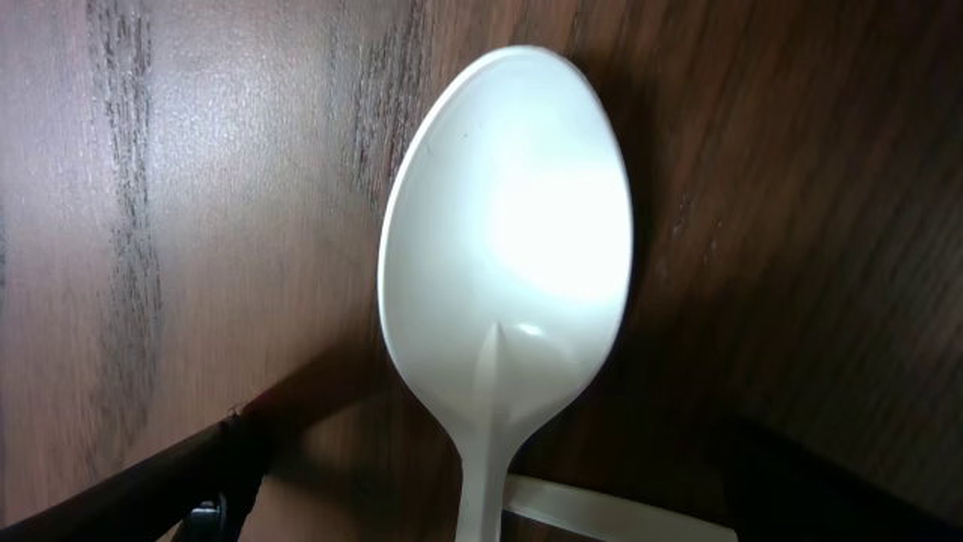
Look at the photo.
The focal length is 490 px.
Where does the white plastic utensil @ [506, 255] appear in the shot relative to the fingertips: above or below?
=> Above.
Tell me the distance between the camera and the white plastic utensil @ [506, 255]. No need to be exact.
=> Approximately 8 cm.
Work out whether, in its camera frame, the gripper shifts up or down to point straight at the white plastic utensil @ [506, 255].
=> Up.
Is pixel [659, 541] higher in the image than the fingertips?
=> No.
